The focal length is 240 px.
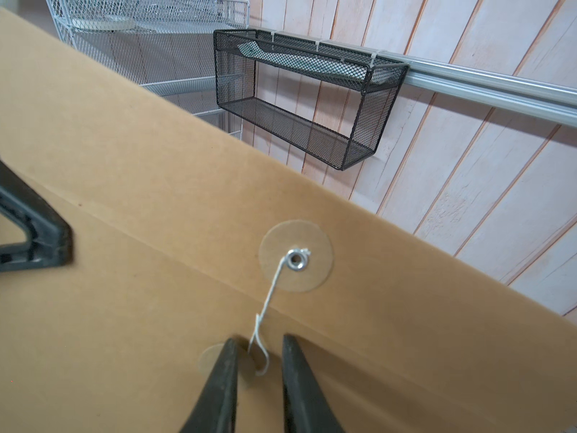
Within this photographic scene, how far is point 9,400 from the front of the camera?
0.11 meters

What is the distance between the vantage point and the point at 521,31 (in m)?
0.33

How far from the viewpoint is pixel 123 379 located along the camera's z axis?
4.14 inches

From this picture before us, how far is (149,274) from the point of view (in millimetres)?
90

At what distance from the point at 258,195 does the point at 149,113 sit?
4.4cm

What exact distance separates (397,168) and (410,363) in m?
0.44

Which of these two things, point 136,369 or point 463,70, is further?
point 463,70

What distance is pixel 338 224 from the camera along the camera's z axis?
0.08 m

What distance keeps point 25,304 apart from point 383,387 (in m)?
0.15

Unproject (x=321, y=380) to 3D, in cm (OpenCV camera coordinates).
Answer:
(1.2, 6.0, 9.8)

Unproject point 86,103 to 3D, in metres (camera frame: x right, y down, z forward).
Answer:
(-0.068, -0.036, 0.074)

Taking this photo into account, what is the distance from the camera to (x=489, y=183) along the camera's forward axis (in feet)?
1.35

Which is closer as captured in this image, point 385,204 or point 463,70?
point 463,70

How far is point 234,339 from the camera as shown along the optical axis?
96 millimetres

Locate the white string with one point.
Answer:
[269, 292]

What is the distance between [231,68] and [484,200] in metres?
0.52

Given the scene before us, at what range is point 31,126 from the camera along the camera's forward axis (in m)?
0.07

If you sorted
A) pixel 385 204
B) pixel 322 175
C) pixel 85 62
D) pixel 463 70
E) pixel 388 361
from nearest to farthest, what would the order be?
pixel 85 62 < pixel 388 361 < pixel 463 70 < pixel 385 204 < pixel 322 175
